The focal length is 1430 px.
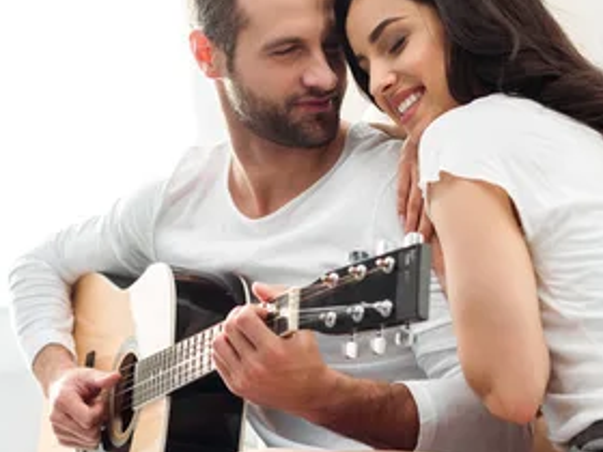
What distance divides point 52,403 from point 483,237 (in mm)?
883

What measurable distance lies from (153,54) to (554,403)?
6.20 feet

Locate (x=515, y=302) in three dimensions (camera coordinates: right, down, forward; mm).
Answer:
(171, 61, 1151)

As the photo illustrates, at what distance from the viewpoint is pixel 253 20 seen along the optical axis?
5.59 feet

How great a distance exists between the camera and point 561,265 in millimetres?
1205

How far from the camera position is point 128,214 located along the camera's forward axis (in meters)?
1.92

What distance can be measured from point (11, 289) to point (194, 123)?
1.00 m

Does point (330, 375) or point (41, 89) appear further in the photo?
point (41, 89)

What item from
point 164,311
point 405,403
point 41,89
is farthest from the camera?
point 41,89

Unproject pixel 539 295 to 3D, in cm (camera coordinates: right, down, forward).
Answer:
(20, 6, 123)

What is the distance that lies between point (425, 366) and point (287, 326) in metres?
0.22

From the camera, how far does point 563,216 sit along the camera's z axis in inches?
47.3

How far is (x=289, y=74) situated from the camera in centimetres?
168

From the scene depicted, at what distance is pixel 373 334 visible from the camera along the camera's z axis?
130 cm

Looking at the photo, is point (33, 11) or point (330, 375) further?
point (33, 11)

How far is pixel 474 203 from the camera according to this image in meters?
1.18

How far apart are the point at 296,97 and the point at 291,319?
0.41m

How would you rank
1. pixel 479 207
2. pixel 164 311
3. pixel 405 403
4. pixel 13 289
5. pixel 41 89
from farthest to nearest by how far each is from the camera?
1. pixel 41 89
2. pixel 13 289
3. pixel 164 311
4. pixel 405 403
5. pixel 479 207

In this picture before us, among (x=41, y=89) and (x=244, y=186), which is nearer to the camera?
(x=244, y=186)

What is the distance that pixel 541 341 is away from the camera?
1.16 metres

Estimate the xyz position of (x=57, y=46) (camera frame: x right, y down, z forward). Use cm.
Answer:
(-49, -36, 284)

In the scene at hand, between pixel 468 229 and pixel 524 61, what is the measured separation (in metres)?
0.25

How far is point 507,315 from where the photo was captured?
115 centimetres
